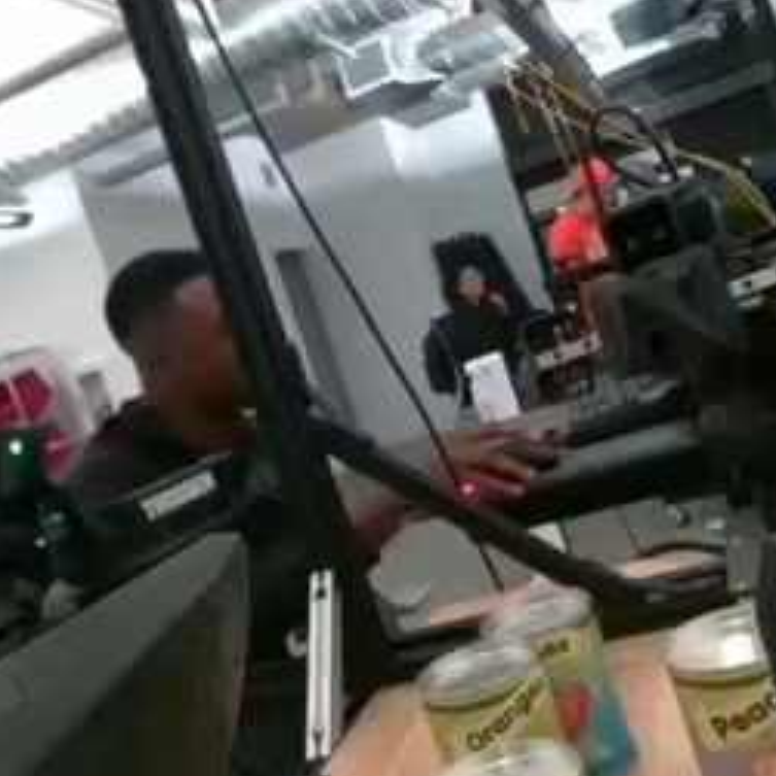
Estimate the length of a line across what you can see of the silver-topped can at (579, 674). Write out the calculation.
True size ≈ 10.6 cm
Endpoints: (525, 599), (635, 753)
Size in pixels = √((635 - 525)² + (753 - 599)²) = 189 px
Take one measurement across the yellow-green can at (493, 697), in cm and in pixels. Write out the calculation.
True size ≈ 6.3 cm
Endpoints: (429, 717), (548, 682)
Size in pixels = √((548 - 429)² + (717 - 682)²) = 124 px
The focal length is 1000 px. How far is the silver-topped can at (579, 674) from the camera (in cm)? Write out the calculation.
Depth = focal length · true size / size in pixels = 1000 · 10.6 / 189 = 56.1 cm
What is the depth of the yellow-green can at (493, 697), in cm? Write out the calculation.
Depth = focal length · true size / size in pixels = 1000 · 6.3 / 124 = 50.8 cm
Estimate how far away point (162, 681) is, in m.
0.08
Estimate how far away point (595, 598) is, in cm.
77.7
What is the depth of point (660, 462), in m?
1.11
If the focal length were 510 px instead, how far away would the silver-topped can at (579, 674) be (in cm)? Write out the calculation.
Depth = focal length · true size / size in pixels = 510 · 10.6 / 189 = 28.6 cm
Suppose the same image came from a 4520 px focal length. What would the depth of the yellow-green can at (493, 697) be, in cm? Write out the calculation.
Depth = focal length · true size / size in pixels = 4520 · 6.3 / 124 = 229.6 cm
